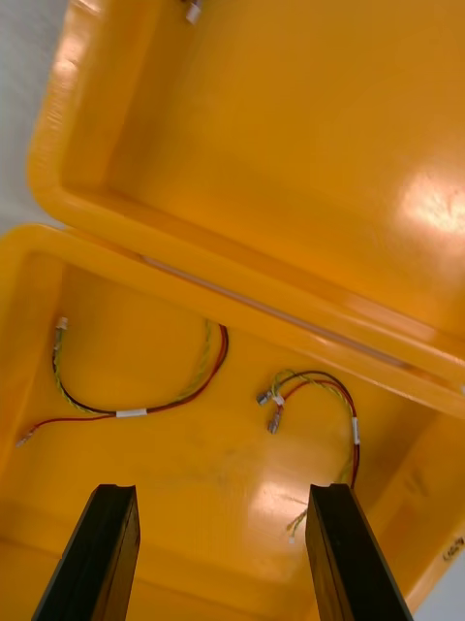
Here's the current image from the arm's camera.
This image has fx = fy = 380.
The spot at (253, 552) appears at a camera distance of 336 mm.
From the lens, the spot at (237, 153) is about 245 mm away.
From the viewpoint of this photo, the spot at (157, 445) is 303 mm away.
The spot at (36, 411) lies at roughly 291 mm from the camera.
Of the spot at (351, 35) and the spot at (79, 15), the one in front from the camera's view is the spot at (79, 15).
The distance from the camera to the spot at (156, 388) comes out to 288 mm.
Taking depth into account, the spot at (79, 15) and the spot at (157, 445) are 274 mm apart.
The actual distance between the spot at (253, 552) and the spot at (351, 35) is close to 398 mm.
